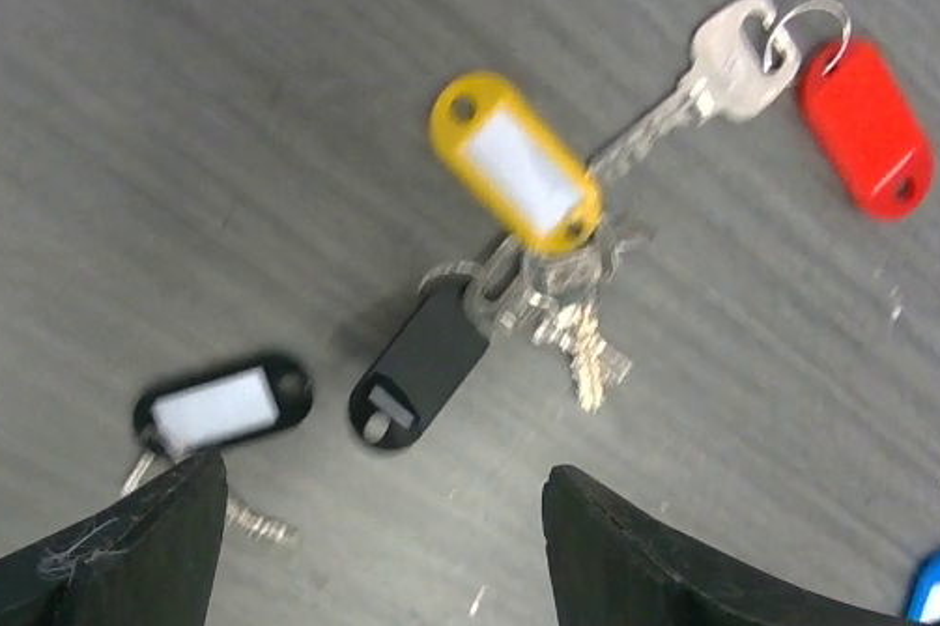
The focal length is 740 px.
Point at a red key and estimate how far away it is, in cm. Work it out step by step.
Pixel: (854, 107)
Endpoints: (826, 151), (908, 106)
Size in pixels = sqrt((908 - 826)**2 + (151 - 106)**2) = 94 px
Physical size ~ 2.1 cm
Distance from the camera = focal length * physical size / size in pixels = 740 * 2.1 / 94 = 16.5 cm
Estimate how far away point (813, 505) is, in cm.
22.2
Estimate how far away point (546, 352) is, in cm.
19.4
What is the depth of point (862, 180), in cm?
17.7
